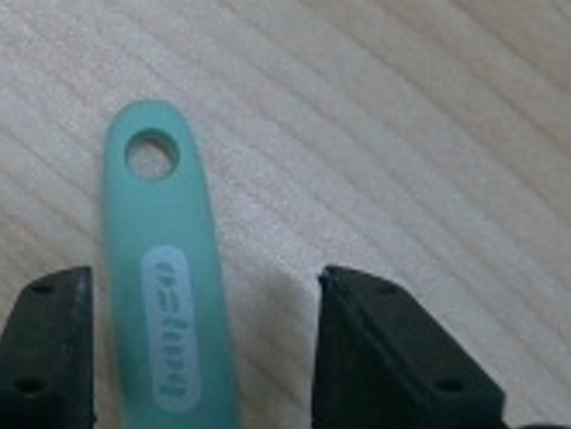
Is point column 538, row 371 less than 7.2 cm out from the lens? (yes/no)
No
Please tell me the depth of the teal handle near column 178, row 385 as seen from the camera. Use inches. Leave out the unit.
4.4
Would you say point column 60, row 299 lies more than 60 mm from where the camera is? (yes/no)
Yes
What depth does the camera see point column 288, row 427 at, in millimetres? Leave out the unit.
119
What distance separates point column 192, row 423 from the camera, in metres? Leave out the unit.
0.111
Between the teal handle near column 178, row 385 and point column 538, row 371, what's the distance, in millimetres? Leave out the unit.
59
